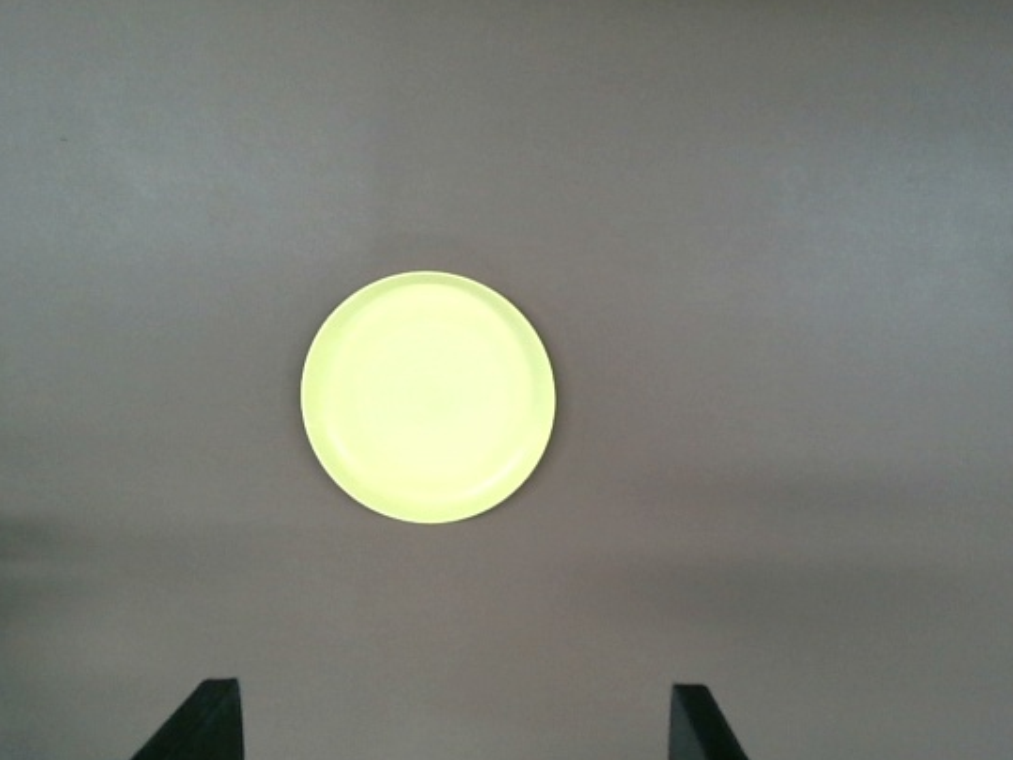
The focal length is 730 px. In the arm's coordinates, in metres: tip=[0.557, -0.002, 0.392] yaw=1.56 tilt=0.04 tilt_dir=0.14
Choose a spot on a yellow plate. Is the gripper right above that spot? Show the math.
Yellow plate: pixel (429, 395)
Where the gripper would land: (489, 436)
Offset right in the picture ~ -0.044 m
Offset up in the picture ~ 0.031 m
Picture right, in the arm's axes = (cos(yaw), sin(yaw)) = (cos(1.56), sin(1.56)) = (0.011, 1.000)
Picture up, in the arm's axes = (-sin(yaw), cos(yaw)) = (-1.000, 0.011)
Move = offset right * picture right + offset up * picture up = -0.044 * (0.011, 1.000) + 0.031 * (-1.000, 0.011) = (-0.031, -0.044) m
Goal = tip + move = (0.557, -0.002) + (-0.031, -0.044) = (0.526, -0.046) m
Length of the move = sqrt((-0.031)**2 + (-0.044)**2) = 0.054 m
Lined up (within 0.02 m)? 0.054 >= 0.02, so no
